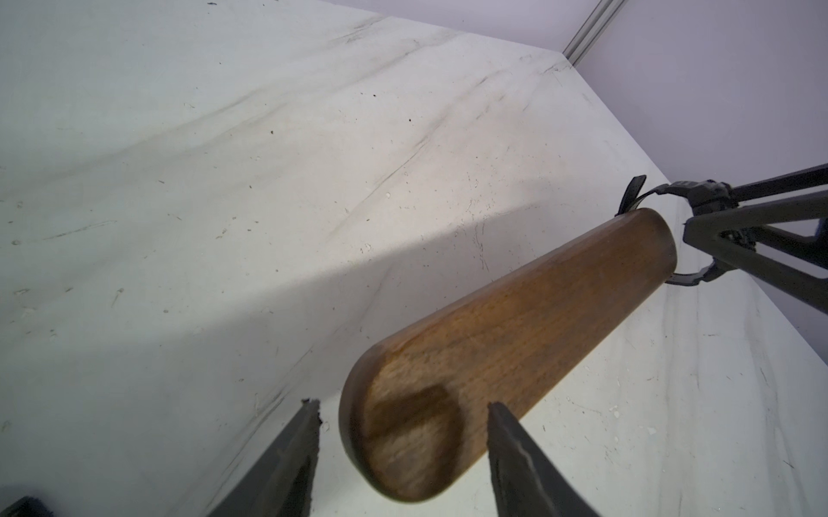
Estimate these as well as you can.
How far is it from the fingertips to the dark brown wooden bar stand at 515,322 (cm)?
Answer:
6.0 centimeters from the fingertips.
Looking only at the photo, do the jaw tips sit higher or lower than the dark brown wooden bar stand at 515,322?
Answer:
The jaw tips are lower in the photo.
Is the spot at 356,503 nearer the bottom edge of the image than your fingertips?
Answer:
Yes.
